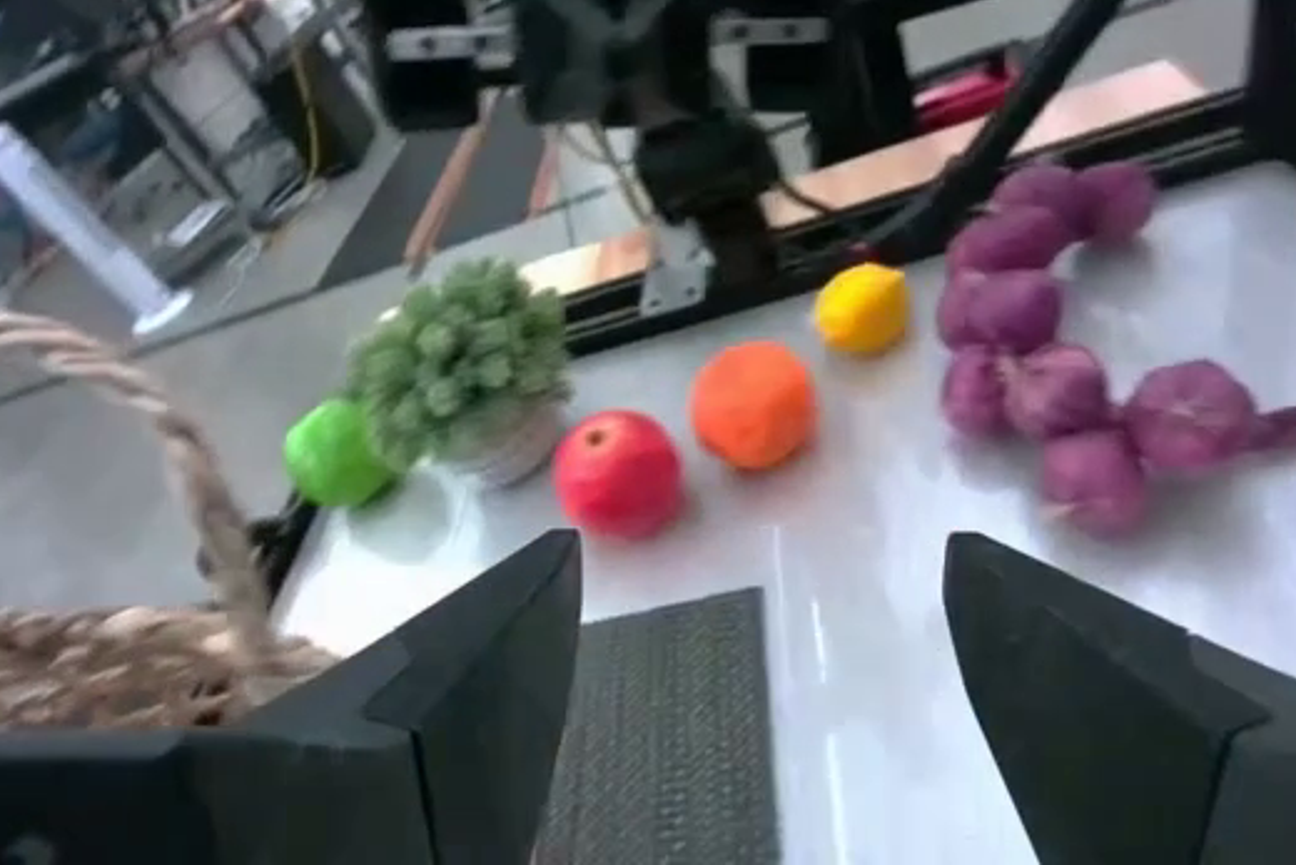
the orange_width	73 mm
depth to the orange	463 mm
